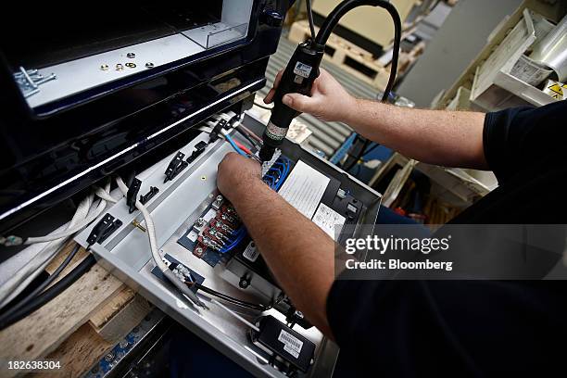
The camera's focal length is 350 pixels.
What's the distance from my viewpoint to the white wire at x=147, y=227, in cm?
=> Approximately 47.7 centimetres
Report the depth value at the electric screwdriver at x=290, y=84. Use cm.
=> Approximately 56.9 centimetres
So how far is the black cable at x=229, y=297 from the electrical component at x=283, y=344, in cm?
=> Approximately 10.1 centimetres
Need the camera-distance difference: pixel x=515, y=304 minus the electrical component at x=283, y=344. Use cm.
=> Approximately -15.7 centimetres
